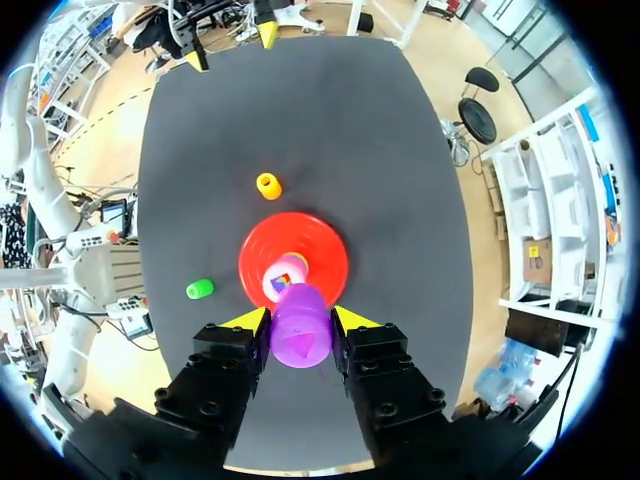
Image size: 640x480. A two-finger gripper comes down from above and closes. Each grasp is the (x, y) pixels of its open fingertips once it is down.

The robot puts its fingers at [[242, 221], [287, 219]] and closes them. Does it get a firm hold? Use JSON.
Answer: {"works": false, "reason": "misses"}

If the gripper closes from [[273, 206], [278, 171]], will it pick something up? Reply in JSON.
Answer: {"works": true}

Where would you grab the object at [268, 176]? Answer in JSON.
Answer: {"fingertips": [[257, 197], [284, 180]]}

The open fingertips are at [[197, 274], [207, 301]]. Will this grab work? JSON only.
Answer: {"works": true}

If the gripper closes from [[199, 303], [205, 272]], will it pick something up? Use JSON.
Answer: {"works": true}

